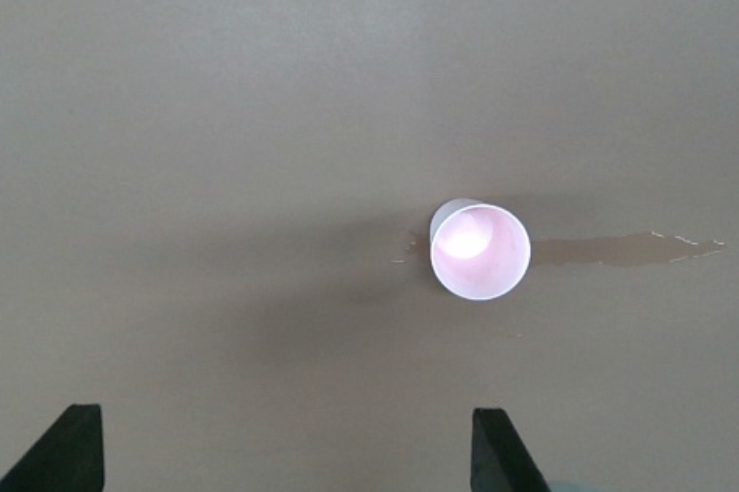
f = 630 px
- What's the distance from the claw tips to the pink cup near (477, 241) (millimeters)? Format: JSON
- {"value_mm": 406}
